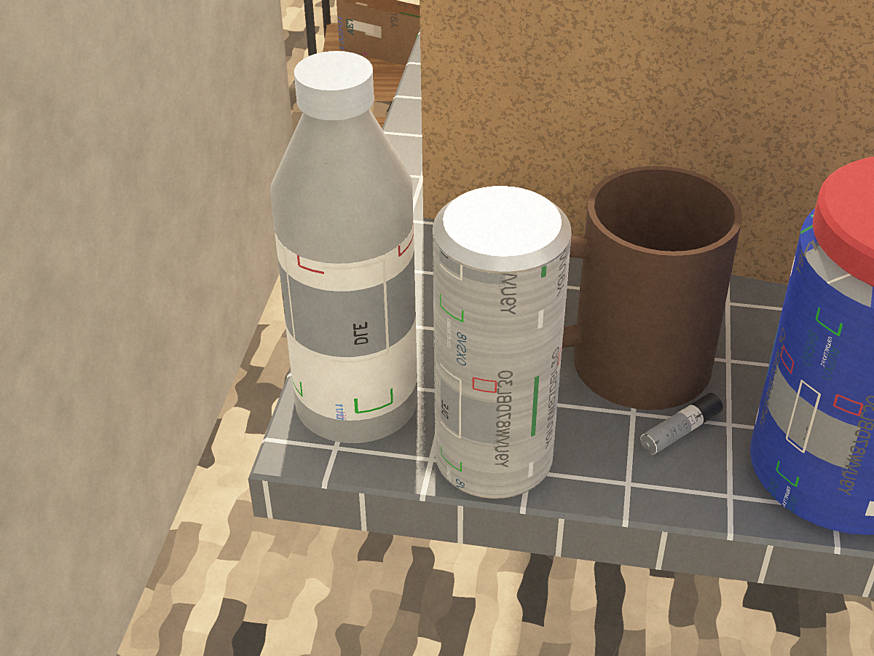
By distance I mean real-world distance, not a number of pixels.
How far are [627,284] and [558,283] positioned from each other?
3.04 inches

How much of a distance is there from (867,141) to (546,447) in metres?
0.217

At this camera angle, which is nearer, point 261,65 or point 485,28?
point 485,28

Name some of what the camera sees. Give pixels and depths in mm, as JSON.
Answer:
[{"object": "can", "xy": [498, 337], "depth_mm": 466}, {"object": "mug", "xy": [652, 294], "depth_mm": 528}]

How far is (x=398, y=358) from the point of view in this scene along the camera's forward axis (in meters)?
0.537

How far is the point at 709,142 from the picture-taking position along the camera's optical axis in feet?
1.980

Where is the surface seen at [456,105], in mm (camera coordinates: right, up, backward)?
(10, 116, -636)

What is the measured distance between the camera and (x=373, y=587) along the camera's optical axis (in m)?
1.388

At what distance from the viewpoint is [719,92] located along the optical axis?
1.919ft

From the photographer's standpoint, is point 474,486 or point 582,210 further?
point 582,210

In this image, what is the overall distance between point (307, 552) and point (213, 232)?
0.405 metres

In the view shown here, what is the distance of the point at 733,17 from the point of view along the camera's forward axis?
1.832 ft

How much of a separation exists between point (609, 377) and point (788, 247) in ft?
0.438

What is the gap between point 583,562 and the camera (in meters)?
1.414

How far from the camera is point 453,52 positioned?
616mm

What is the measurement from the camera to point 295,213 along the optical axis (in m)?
0.482

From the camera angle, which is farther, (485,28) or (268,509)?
(485,28)

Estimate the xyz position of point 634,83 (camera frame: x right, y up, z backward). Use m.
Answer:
(0.097, 0.120, -0.596)
